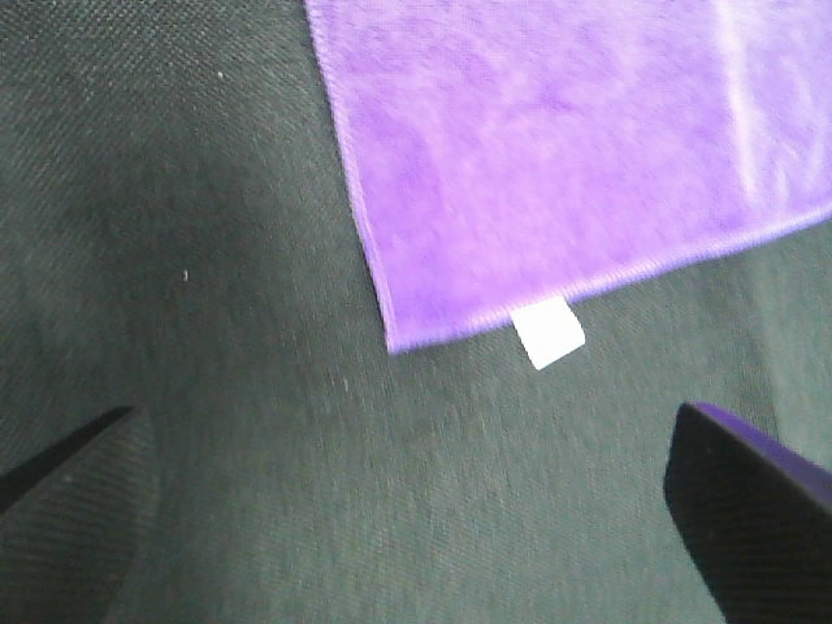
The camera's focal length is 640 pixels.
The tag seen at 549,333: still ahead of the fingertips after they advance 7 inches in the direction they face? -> no
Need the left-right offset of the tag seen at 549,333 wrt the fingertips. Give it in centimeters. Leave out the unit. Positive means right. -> +5.8
